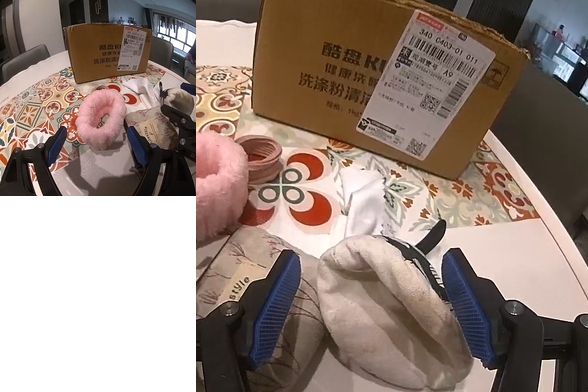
Let me know the depth of the spot at (238, 6).
approx. 46.4 centimetres
which one is more distant the spot at (318, 328) or the spot at (208, 256)
the spot at (208, 256)
ok so the spot at (354, 46) and the spot at (199, 259), which one is further away from the camera in this shot
the spot at (354, 46)
How far does the camera sit from the spot at (261, 191)?
approx. 19.1 centimetres
What is the depth value of the spot at (415, 23)?
approx. 17.6 centimetres
